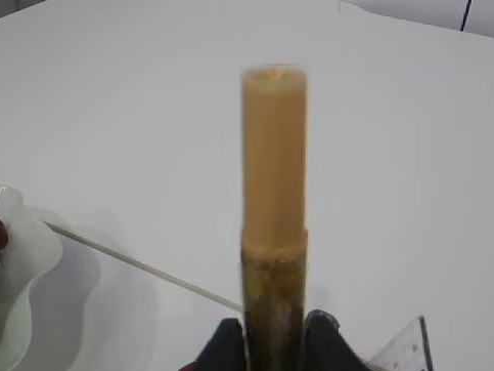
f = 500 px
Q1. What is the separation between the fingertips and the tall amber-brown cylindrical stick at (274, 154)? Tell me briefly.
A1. Right now, the tall amber-brown cylindrical stick at (274, 154) is 4.8 cm from the gripper tips.

